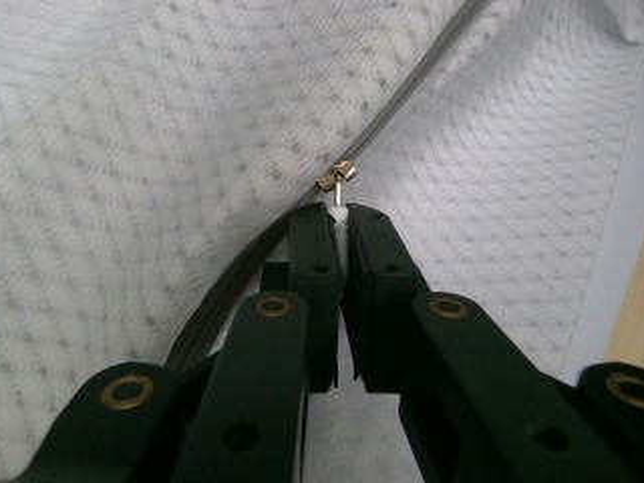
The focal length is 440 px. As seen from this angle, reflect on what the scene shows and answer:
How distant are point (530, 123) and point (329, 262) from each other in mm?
125

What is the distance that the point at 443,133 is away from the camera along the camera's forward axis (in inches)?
6.06

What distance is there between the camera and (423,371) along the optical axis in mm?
69

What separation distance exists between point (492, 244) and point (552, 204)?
29mm

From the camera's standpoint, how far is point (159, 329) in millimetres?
103

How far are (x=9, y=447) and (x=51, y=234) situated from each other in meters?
0.051

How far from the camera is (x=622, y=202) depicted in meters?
0.160

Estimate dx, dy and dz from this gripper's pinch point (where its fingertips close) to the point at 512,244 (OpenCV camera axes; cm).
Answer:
(5.6, -0.1, 3.3)

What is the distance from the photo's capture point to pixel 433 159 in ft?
0.497

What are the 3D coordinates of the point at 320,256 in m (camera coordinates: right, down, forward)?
(0.000, 0.003, 0.082)

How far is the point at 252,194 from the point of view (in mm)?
107

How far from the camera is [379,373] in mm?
78

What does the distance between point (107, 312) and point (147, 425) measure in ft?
0.228

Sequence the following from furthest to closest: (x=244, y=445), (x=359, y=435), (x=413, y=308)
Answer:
1. (x=359, y=435)
2. (x=413, y=308)
3. (x=244, y=445)

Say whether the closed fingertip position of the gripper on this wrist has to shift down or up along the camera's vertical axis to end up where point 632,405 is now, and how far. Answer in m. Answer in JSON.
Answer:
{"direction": "down", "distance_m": 0.018}

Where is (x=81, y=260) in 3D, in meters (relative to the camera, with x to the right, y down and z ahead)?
(-0.063, 0.005, 0.111)

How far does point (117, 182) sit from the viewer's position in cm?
11.9

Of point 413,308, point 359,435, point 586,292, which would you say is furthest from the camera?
point 586,292

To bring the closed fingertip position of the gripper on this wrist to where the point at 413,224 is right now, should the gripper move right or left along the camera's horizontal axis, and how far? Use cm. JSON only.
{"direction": "right", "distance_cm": 2.4}

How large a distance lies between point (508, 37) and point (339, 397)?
14.5 centimetres

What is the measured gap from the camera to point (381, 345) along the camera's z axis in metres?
0.077

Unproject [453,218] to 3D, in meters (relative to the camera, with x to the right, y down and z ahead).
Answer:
(0.044, -0.008, 0.147)

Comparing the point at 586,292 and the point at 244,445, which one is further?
the point at 586,292

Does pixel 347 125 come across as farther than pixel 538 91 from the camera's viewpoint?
No

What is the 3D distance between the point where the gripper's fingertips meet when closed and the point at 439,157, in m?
0.062

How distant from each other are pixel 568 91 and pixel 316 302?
155 mm
